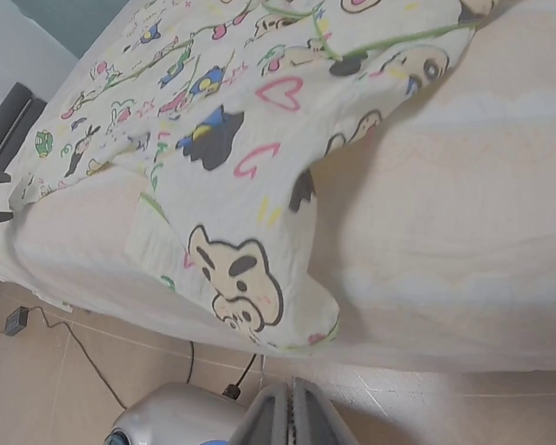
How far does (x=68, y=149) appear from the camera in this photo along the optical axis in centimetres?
32.6

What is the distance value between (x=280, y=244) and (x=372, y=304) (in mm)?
51

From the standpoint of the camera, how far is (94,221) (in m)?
0.232

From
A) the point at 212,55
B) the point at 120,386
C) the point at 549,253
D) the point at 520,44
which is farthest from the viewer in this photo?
the point at 120,386

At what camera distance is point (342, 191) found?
0.422 ft

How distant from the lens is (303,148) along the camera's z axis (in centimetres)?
12.3

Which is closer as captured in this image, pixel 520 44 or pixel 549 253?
pixel 549 253

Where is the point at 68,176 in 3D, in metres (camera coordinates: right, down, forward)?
(-0.229, -0.051, 0.293)

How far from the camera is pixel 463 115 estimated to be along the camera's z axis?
0.367 ft

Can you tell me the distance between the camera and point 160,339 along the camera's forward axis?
0.723 metres

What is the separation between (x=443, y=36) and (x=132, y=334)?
0.909m

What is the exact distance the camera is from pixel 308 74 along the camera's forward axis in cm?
14.4

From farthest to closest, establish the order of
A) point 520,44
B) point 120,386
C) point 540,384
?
point 120,386, point 540,384, point 520,44

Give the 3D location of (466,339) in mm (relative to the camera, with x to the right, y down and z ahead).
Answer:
(89, 55, 125)

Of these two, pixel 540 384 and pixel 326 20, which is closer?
pixel 326 20

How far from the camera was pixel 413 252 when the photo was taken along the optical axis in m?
0.111

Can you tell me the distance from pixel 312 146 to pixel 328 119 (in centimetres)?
1.5

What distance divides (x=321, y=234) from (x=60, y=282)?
13.53 inches

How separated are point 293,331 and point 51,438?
1172mm

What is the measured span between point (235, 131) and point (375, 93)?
6.8 centimetres

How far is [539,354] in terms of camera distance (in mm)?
119

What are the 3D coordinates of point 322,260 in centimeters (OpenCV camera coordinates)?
(1.9, 1.6, 13.1)

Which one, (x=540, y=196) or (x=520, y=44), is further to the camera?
(x=520, y=44)
